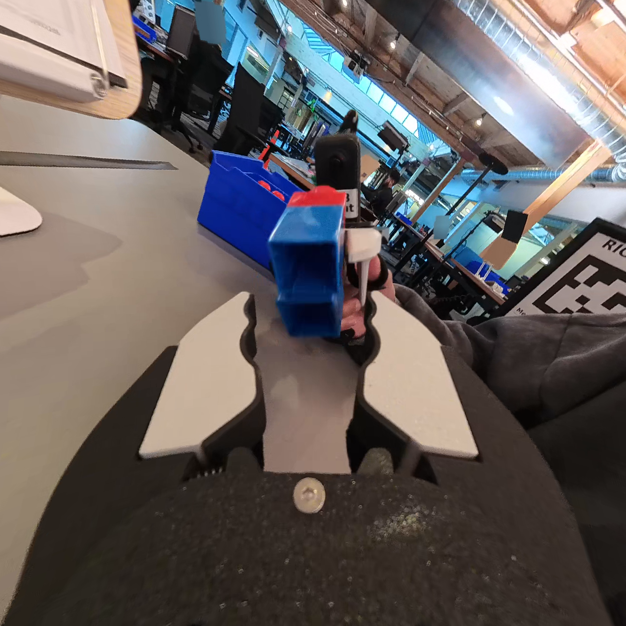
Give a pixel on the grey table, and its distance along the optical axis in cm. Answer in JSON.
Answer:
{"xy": [101, 271], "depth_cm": 23.4}

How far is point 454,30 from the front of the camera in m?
2.96

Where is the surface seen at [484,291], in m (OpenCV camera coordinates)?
(1.409, -0.176, 2.164)

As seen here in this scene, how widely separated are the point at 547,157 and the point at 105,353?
5.12 metres

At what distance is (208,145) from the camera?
132.44 inches

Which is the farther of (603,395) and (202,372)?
(603,395)

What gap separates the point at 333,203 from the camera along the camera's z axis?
140 mm

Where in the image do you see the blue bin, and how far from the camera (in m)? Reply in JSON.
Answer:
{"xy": [237, 206], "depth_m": 0.376}

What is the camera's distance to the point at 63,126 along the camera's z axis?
385mm

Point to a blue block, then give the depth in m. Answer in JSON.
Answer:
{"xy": [306, 271], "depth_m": 0.146}

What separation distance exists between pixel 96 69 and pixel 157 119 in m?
3.73

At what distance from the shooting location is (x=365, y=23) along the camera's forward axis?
4.90 m

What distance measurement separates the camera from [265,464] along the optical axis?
0.622ft

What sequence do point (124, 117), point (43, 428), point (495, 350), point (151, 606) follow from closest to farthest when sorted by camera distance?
point (151, 606) < point (43, 428) < point (124, 117) < point (495, 350)

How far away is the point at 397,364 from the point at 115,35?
1.035 ft

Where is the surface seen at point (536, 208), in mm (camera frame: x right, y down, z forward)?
(2900, -1360, 3408)

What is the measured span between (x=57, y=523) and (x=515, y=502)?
8.7 cm

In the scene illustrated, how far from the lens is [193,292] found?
281 mm

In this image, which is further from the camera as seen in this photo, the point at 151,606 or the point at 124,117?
the point at 124,117

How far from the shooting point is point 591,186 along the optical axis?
433.2cm
